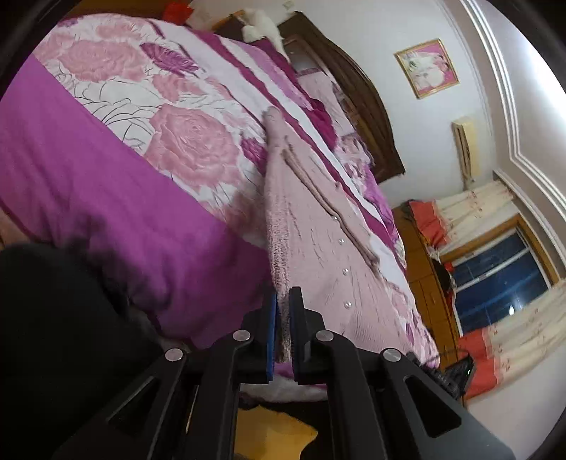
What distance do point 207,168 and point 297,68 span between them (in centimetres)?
193.9

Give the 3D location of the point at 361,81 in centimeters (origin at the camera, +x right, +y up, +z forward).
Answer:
(74.1, 146.0, 157.4)

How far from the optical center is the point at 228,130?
0.259 meters

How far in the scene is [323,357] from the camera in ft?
0.233

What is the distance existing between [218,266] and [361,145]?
2.073 metres

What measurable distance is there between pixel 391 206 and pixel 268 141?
8.802ft

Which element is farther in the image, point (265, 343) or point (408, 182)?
point (408, 182)

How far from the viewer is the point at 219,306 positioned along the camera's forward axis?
0.535 feet

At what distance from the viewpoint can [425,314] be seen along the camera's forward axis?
5.224 feet

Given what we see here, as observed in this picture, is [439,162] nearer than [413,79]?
No

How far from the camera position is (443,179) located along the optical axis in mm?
2186

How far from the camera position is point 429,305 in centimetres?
161.0

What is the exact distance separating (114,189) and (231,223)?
0.355 ft

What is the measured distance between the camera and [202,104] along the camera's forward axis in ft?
0.772

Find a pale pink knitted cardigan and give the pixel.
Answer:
(318,244)

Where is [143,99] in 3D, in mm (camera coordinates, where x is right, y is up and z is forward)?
(-137, 136, 151)

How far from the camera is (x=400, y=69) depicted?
1417mm

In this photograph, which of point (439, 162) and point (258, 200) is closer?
point (258, 200)
